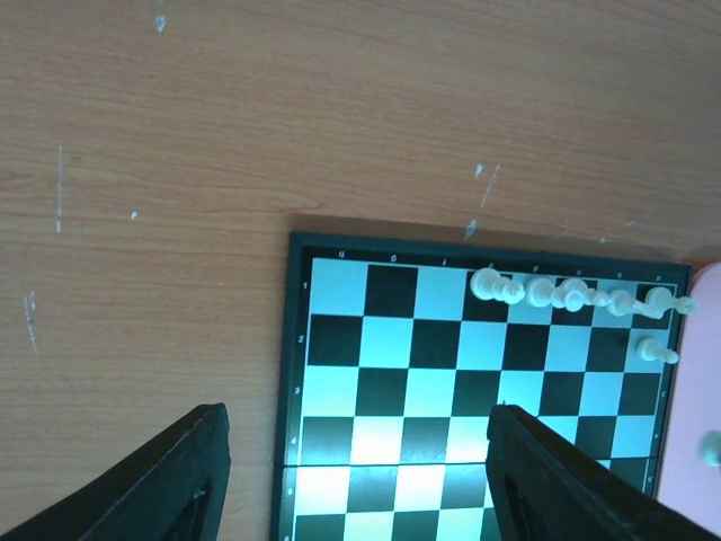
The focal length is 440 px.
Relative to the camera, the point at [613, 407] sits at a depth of 30.7 centimeters.
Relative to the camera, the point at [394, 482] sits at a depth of 28.1 centimeters.
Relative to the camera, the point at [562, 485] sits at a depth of 6.2 centimeters.
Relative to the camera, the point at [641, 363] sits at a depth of 30.7 centimeters.
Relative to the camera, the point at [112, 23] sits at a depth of 23.8 centimeters.
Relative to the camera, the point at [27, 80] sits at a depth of 23.4 centimeters.
